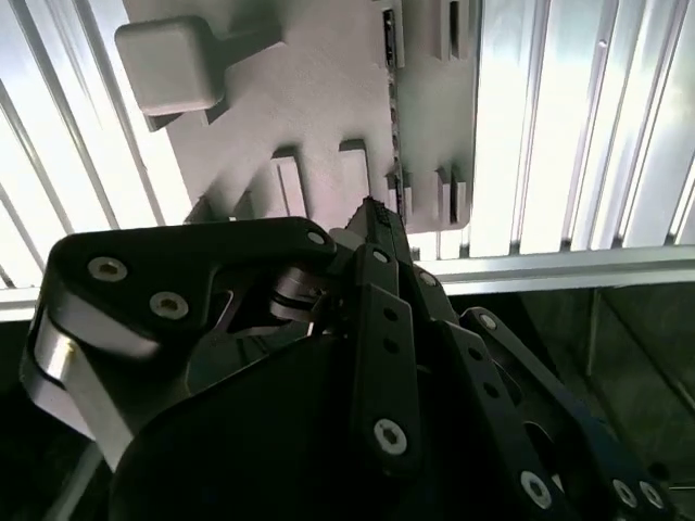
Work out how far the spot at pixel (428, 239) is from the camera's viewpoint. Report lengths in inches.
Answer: Depth: 13.4 inches.
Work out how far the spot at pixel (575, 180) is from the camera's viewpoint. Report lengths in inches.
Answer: Depth: 12.1 inches.
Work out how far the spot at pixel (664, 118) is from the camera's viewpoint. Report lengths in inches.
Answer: Depth: 11.1 inches.
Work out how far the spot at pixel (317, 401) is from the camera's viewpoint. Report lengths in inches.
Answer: Depth: 3.0 inches.
